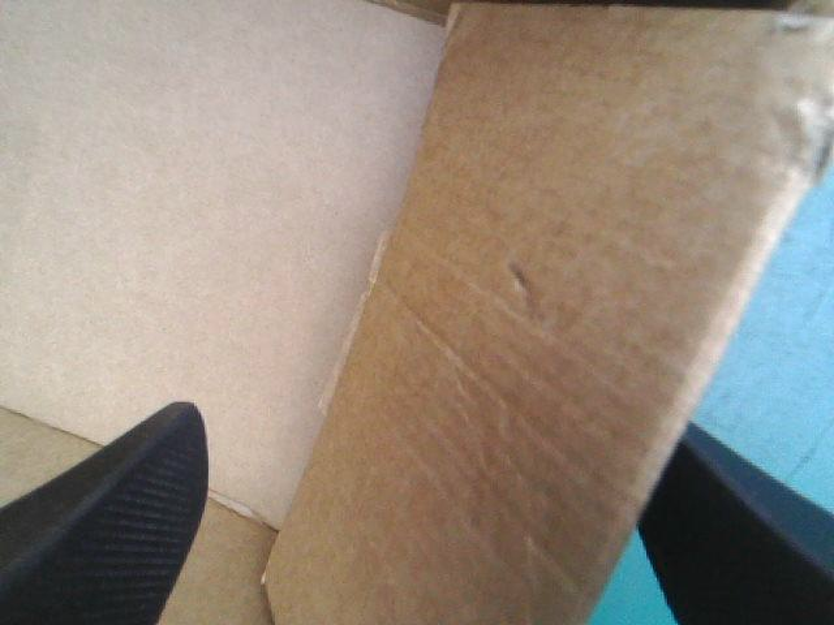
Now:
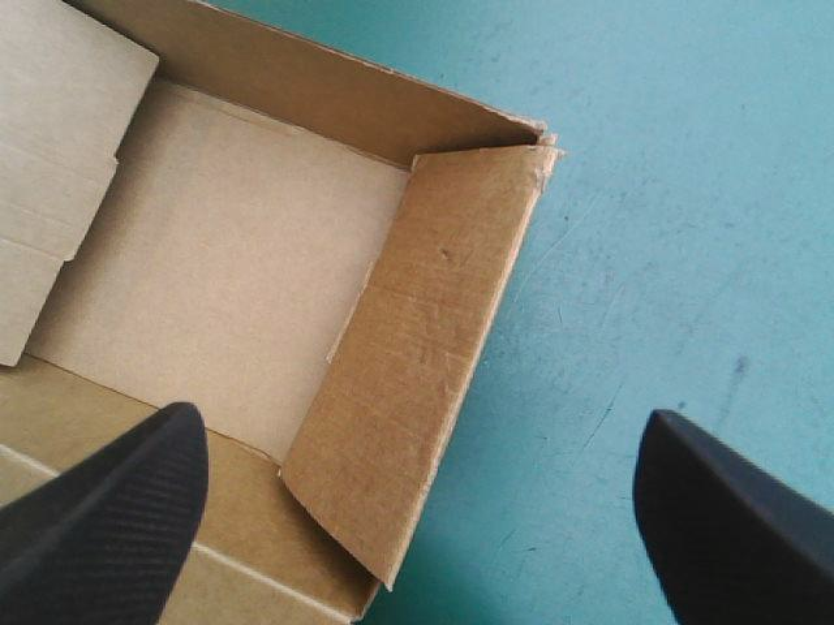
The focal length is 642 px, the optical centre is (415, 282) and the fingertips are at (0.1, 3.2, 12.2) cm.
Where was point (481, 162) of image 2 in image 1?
[614, 48]
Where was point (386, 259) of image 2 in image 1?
[405, 239]
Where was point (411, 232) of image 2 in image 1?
[448, 196]
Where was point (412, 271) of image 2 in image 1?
[453, 291]
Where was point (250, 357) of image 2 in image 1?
[206, 368]
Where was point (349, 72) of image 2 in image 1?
out of view
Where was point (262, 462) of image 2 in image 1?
[245, 524]
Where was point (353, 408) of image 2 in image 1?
[358, 541]
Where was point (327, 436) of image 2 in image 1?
[321, 568]
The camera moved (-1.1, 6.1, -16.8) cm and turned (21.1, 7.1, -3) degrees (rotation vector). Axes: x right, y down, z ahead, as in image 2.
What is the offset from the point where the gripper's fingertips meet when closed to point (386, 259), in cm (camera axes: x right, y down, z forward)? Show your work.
In image 1: (405, 239)
Lens distortion: small
Corrected for the turn = (405, 239) rotated by (-21.1, -7.1, 3) degrees = (318, 480)
Shift in y = 480 − 259 = 221 px
Pixels from centre = 480 − 282 = 198 px
Depth = (focal length × move down − pixels from centre × move ahead) / shift = (642 × 6.1 − 198 × (-16.8)) / 221 = (3916.2 − (-3326.4)) / 221 = 7242.6 / 221 = 32.8 cm
Right of the camera = (x − centre x) × depth / focal length = (386 − 415) × 32.8 / 642 = -1.5 cm
Down from the camera = (y − centre y) × depth / focal length = (259 − 282) × 32.8 / 642 = -1.2 cm
Offset = (right, down, depth) − fingertips = (-1.5, -1.2, 32.8) − (0.1, 3.2, 12.2) = (-1.6, -4.4, 20.6) cm
Between the fingers? no
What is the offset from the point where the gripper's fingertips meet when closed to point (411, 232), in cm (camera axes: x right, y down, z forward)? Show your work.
In image 1: (448, 196)
Lens distortion: small
Corrected for the turn = (448, 196) rotated by (-21.1, -7.1, 3) degrees = (366, 436)
Shift in y = 436 − 232 = 204 px
Pixels from centre = 436 − 282 = 154 px
Depth = (focal length × move down − pixels from centre × move ahead) / shift = (642 × 6.1 − 154 × (-16.8)) / 204 = (3916.2 − (-2587.2)) / 204 = 6503.4 / 204 = 31.9 cm
Right of the camera = (x − centre x) × depth / focal length = (411 − 415) × 31.9 / 642 = -0.2 cm
Down from the camera = (y − centre y) × depth / focal length = (232 − 282) × 31.9 / 642 = -2.5 cm
Offset = (right, down, depth) − fingertips = (-0.2, -2.5, 31.9) − (0.1, 3.2, 12.2) = (-0.3, -5.7, 19.7) cm
Between the fingers? no
